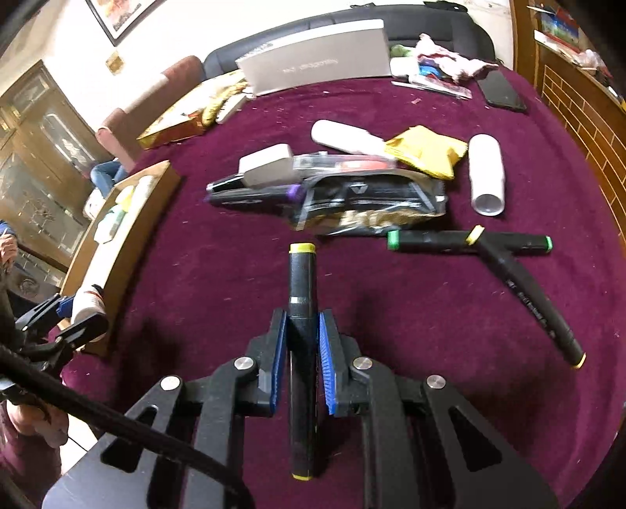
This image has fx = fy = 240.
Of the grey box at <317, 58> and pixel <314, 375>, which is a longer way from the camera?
The grey box at <317, 58>.

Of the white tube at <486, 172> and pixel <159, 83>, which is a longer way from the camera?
Pixel <159, 83>.

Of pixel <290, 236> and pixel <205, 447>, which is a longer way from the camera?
Pixel <290, 236>.

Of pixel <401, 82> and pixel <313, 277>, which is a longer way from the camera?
Pixel <401, 82>.

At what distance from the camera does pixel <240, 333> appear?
17.6 cm.

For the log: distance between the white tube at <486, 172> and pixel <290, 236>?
17.9 cm.

